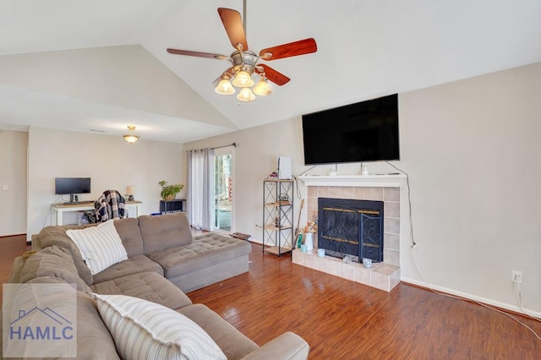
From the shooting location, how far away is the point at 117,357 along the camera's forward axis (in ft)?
2.60

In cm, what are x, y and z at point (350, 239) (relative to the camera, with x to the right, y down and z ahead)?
(117, 87, 356)

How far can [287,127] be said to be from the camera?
14.7 feet

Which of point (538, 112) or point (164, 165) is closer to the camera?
point (538, 112)

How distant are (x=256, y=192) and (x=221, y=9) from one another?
3773 millimetres

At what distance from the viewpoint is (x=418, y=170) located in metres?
3.05

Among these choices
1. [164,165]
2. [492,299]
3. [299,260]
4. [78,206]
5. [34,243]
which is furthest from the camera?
[164,165]

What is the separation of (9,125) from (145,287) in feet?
18.6

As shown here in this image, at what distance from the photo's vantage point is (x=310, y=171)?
4160 mm

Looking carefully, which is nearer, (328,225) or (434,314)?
(434,314)

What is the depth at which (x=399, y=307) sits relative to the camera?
101 inches

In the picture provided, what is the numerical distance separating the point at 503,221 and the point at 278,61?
10.4ft

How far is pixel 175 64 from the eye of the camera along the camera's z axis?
157 inches

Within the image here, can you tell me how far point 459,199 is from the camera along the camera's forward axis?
277 cm

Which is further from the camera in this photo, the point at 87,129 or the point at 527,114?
the point at 87,129

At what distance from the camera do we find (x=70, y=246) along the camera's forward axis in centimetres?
203

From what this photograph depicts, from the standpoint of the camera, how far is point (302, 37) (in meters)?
2.86

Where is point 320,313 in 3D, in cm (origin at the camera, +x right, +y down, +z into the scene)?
(50, 133, 242)

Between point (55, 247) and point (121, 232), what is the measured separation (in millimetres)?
906

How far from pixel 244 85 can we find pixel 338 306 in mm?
2390

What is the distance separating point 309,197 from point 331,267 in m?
1.22

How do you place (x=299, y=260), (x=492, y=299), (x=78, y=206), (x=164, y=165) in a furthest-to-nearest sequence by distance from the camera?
(x=164, y=165)
(x=78, y=206)
(x=299, y=260)
(x=492, y=299)

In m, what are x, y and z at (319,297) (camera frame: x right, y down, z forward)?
(0.55, 1.33, 2.76)
